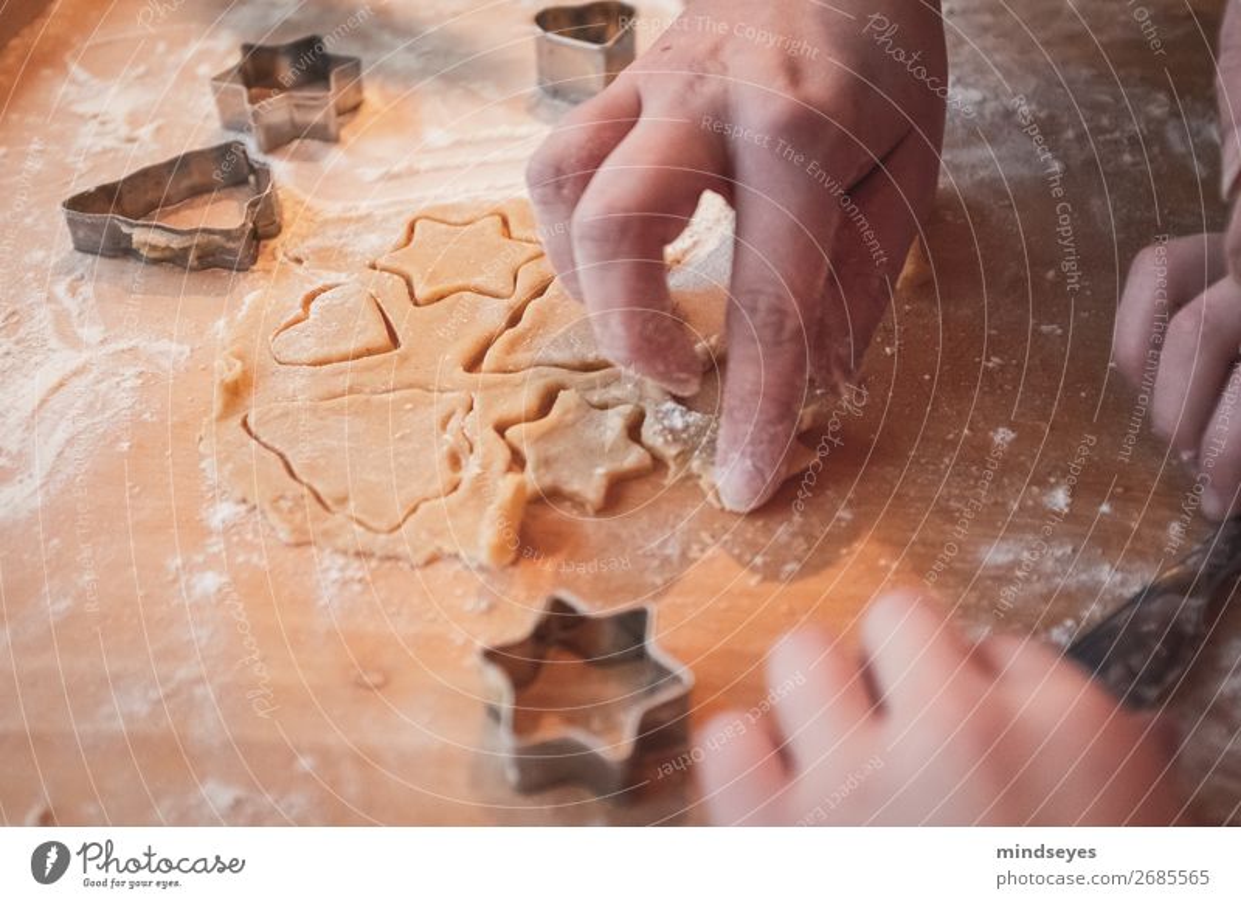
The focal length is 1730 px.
The real-world length of the cut-out dough piece seen at (371, 450) comes to approximately 6.2 centimetres.
From one end to the other, the star-shaped dough cutout seen at (459, 259) is roughly 5.3 centimetres.
In the real scene, the cut-out dough piece seen at (371, 450) and the star-shaped dough cutout seen at (459, 259) are separated by 8.2 centimetres, point to point.
The star-shaped dough cutout seen at (459, 259) lies at roughly 55.6 centimetres from the camera.
